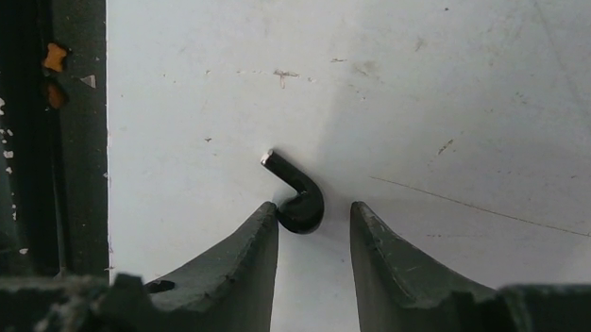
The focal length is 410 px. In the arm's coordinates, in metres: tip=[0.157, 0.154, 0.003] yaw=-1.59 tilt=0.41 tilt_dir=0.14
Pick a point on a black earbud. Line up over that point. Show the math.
Black earbud: at (299, 203)
Where the gripper would land: (312, 209)
Error right in the picture ≈ -0.004 m
Error up in the picture ≈ 0.003 m
Picture right, in the arm's axes = (cos(yaw), sin(yaw)) = (cos(-1.59), sin(-1.59)) = (-0.019, -1.000)
Picture up, in the arm's axes = (-sin(yaw), cos(yaw)) = (1.000, -0.019)
Move = error right × picture right + error up × picture up = -0.004 × (-0.019, -1.000) + 0.003 × (1.000, -0.019) = (0.003, 0.004) m
Target = tip + move = (0.157, 0.154) + (0.003, 0.004) = (0.160, 0.158) m
Length of the move = √(0.003² + 0.004²) = 0.005 m
Lined up before moving (within 0.02 m)? 0.005 < 0.02, so yes
